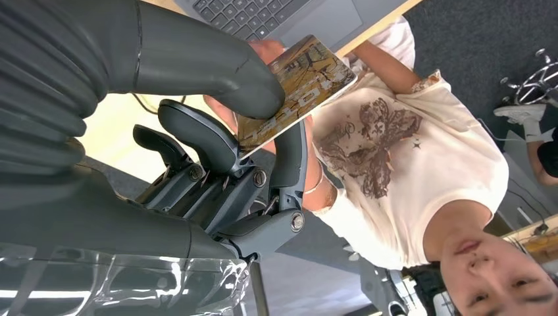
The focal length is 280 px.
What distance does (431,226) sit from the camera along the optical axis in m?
0.561

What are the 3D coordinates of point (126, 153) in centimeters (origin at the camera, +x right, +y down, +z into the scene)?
(-30.6, -1.6, 57.1)

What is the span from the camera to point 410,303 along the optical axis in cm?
168.1

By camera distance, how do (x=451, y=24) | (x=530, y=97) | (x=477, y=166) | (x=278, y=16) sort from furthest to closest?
(x=530, y=97) → (x=451, y=24) → (x=477, y=166) → (x=278, y=16)

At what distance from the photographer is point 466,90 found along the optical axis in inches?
74.13

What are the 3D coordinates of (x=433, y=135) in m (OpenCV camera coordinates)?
(0.352, -0.060, 0.638)

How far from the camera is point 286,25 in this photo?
1.455 ft

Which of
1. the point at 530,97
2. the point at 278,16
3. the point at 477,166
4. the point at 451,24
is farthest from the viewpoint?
the point at 530,97

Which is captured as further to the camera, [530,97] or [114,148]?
[530,97]

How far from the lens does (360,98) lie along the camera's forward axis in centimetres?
76.7

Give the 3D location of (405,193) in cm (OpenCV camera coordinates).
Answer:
(27.8, 6.9, 61.7)

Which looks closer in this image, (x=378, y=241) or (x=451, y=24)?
(x=378, y=241)

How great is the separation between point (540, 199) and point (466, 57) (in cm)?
120.1

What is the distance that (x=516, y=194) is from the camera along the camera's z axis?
210.0 centimetres

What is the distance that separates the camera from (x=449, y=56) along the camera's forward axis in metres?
1.653

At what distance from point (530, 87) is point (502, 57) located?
0.504 m

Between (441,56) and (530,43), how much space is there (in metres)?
0.591

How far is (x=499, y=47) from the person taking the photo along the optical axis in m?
1.685

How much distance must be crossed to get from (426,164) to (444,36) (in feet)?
4.301

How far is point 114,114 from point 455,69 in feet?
6.283

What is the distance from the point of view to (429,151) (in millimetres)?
622

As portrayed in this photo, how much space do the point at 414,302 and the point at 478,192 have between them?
142.1cm
